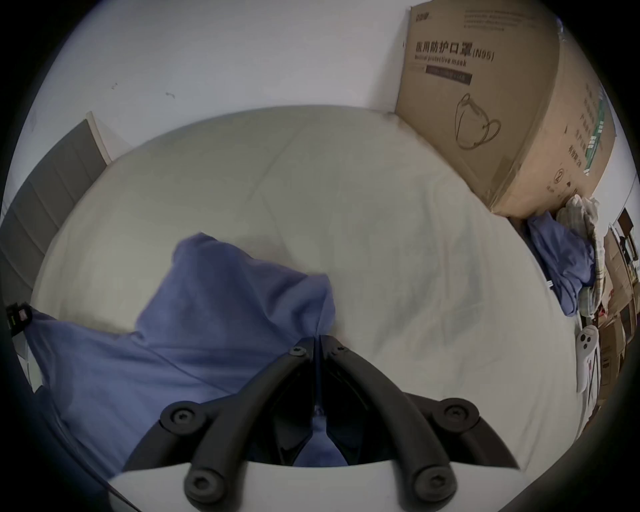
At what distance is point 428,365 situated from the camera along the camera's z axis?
123 millimetres

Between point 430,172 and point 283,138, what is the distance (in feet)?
0.968

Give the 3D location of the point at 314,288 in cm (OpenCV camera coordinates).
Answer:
(-0.4, 2.3, 13.7)

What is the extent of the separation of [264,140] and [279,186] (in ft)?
0.617

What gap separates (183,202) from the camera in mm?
225

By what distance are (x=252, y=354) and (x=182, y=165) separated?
15.72 inches

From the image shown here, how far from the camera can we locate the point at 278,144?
0.319 meters

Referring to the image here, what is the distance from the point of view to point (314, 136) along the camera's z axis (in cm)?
34.3

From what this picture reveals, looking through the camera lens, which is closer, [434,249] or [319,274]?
[319,274]

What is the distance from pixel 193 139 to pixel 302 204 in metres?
0.467

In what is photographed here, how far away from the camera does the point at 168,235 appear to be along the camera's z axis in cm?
19.1

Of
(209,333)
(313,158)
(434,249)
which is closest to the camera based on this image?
(209,333)

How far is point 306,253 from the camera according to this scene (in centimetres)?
18.0

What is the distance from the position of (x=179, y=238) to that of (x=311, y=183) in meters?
0.183

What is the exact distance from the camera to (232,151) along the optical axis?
31.0 cm

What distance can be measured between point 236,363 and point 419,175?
353mm

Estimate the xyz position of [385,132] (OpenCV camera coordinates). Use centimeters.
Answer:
(16.3, -31.2, 39.2)

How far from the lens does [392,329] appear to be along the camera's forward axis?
141mm

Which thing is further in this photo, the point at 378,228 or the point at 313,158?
the point at 313,158

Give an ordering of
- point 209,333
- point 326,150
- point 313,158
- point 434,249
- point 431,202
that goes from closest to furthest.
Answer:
point 209,333 → point 434,249 → point 431,202 → point 313,158 → point 326,150

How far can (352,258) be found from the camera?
0.586 feet

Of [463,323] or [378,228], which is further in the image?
[378,228]

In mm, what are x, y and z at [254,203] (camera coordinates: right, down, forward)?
(-81, -65, 218)
